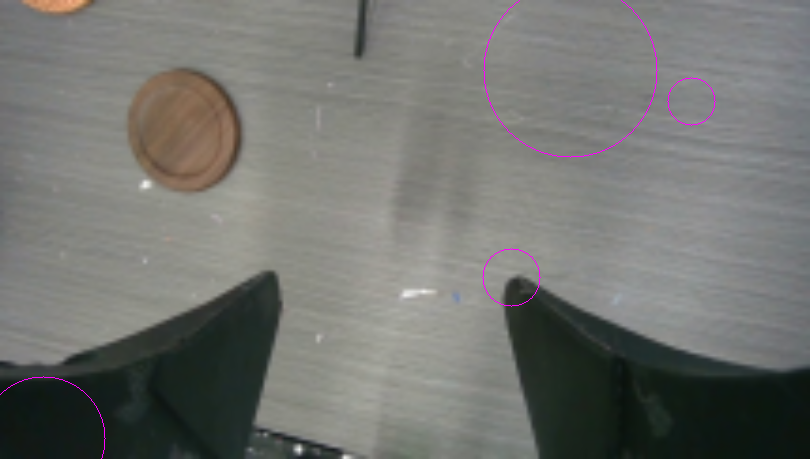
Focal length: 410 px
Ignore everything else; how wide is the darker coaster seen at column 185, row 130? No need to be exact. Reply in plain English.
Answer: The darker coaster seen at column 185, row 130 is roughly 9cm across.
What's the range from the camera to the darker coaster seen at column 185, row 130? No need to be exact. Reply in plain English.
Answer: The camera's distance to the darker coaster seen at column 185, row 130 comes out to 31cm.
